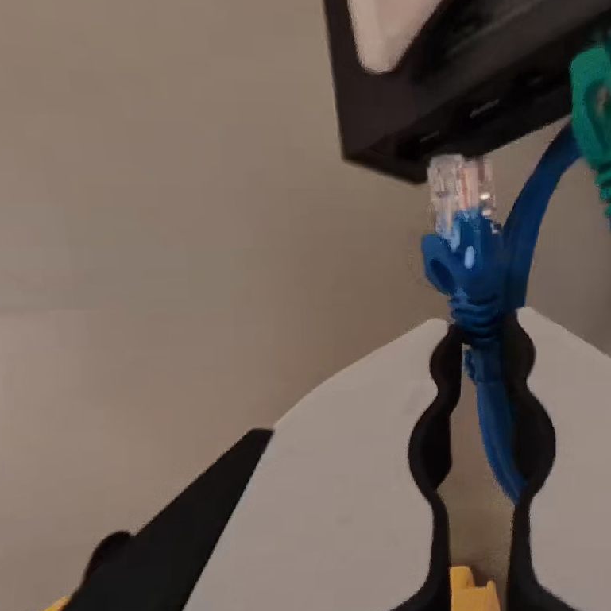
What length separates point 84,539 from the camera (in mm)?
422

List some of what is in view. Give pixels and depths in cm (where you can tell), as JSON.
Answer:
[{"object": "blue ethernet cord", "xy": [498, 418]}, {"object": "clear plug", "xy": [457, 187]}, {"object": "grey table", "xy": [52, 22], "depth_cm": 35.6}]

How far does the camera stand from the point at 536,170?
142mm

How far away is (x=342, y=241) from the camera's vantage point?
1.017ft

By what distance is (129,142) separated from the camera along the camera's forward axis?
351 mm
